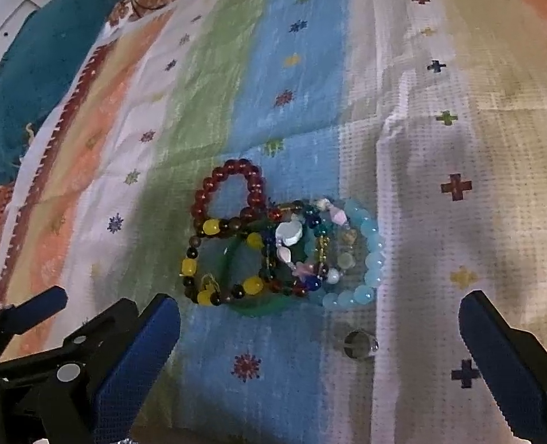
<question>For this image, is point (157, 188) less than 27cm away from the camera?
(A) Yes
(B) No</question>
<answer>(B) No</answer>
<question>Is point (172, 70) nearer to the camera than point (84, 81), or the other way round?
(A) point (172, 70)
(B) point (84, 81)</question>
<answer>(A) point (172, 70)</answer>
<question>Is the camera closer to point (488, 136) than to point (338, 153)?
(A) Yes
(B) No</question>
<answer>(A) Yes</answer>
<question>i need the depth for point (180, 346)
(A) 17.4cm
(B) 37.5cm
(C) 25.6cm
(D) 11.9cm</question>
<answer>(C) 25.6cm</answer>
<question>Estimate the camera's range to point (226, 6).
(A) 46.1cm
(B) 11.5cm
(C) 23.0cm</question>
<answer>(A) 46.1cm</answer>
